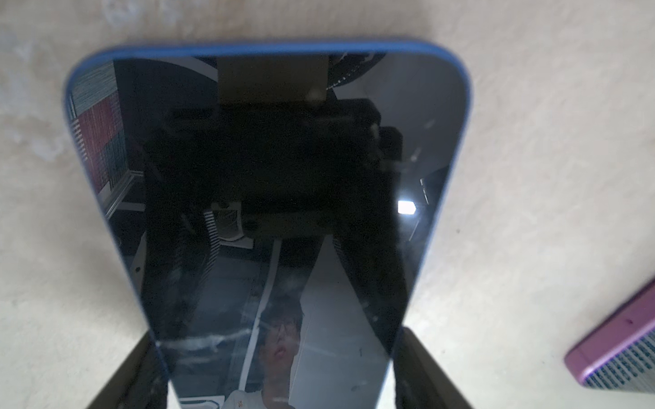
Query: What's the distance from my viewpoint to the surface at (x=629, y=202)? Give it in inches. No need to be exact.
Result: 3 in
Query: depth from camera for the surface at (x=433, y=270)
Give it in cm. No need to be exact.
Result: 9 cm
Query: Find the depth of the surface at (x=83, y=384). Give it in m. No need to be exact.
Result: 0.10 m
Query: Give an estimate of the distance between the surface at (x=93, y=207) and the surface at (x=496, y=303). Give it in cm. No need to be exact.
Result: 12 cm
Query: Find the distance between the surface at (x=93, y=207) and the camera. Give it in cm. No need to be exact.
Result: 6 cm
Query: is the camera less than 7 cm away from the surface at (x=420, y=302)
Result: no
